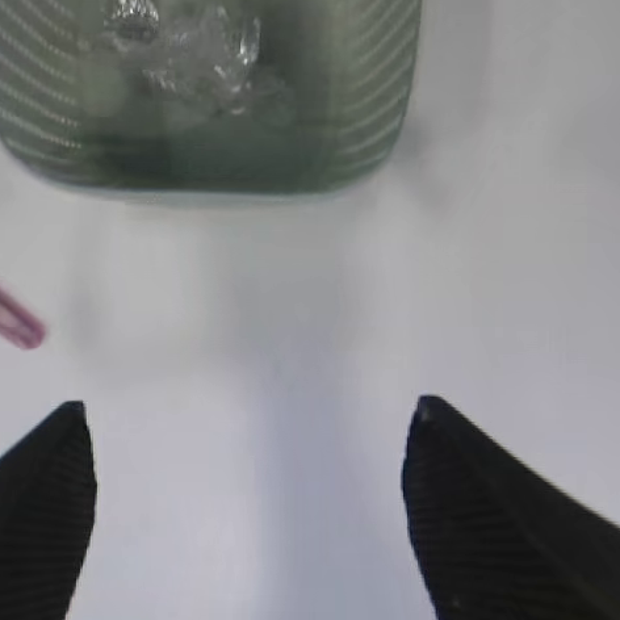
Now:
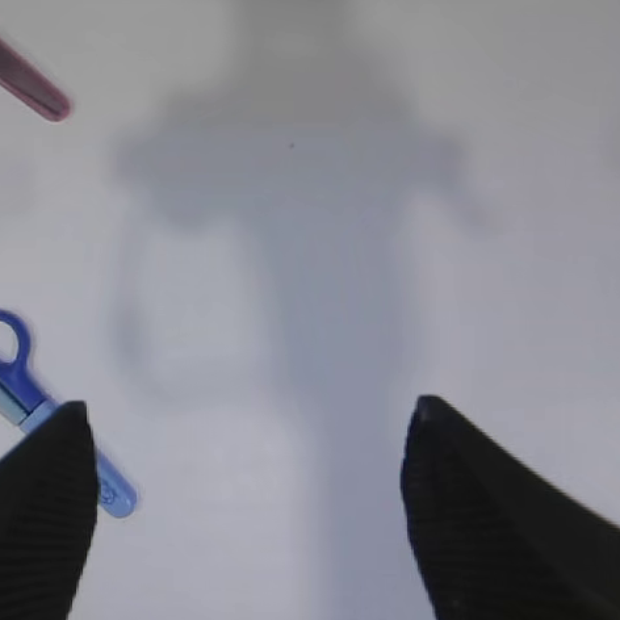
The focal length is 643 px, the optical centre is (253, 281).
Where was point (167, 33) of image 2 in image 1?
[142, 259]
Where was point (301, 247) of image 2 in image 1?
[281, 472]
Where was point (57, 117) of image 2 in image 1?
[28, 345]
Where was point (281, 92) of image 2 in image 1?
[257, 316]
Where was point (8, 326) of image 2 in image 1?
out of view
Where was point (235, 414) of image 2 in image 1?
out of view
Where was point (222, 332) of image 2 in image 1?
[203, 563]
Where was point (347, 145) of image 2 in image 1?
[324, 368]
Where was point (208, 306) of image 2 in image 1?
[188, 536]
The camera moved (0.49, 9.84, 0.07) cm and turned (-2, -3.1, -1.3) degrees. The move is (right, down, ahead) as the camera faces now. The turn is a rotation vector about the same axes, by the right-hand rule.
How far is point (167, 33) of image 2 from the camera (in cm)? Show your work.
Match in image 1: (142, 259)
Lens distortion: small
Corrected for the turn = (142, 259) rotated by (2, 3.1, 1.3) degrees = (178, 235)
Shift in y = 235 − 33 = 202 px
Pixels from centre = 235 − 281 = -46 px
Depth = (focal length × move down − pixels from centre × move ahead) / shift = (643 × 9.84 − (-46) × 0.07) / 202 = (6327.12 − (-3.22)) / 202 = 6330.34 / 202 = 31.3 cm
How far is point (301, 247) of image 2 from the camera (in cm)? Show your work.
Match in image 1: (281, 472)
Lens distortion: small
Corrected for the turn = (281, 472) rotated by (2, 3.1, 1.3) degrees = (311, 449)
Shift in y = 449 − 247 = 202 px
Pixels from centre = 449 − 281 = 168 px
Depth = (focal length × move down − pixels from centre × move ahead) / shift = (643 × 9.84 − 168 × 0.07) / 202 = (6327.12 − 11.76) / 202 = 6315.36 / 202 = 31.3 cm
